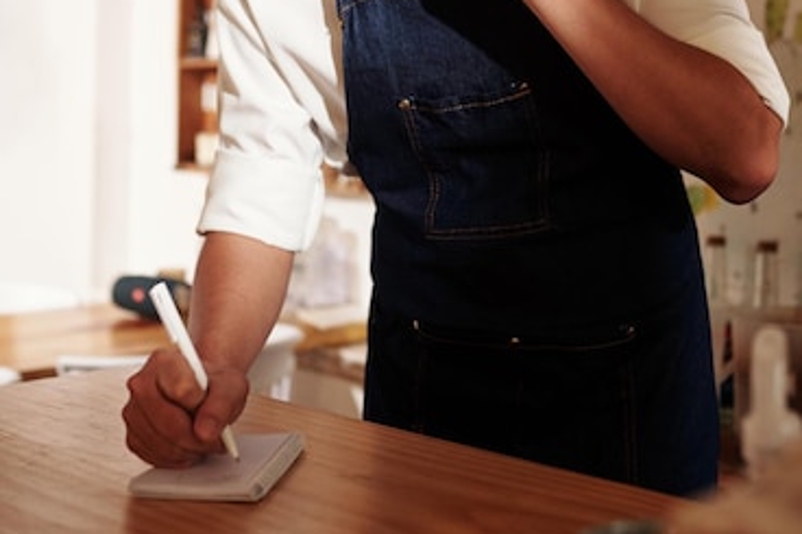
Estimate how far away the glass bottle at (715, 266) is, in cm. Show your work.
Opposite edges: (715, 234), (715, 308)
Real size ≈ 16.7 cm
Apparent size = 308 - 234 = 74 px
Focal length ≈ 1340 px
Depth = focal length × real size / apparent size = 1340 × 16.7 / 74 = 302.4 cm
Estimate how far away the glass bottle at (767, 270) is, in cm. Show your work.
Opposite edges: (766, 240), (766, 309)
Real size ≈ 14.9 cm
Apparent size = 309 - 240 = 69 px
Depth = focal length × real size / apparent size = 1340 × 14.9 / 69 = 289.4 cm
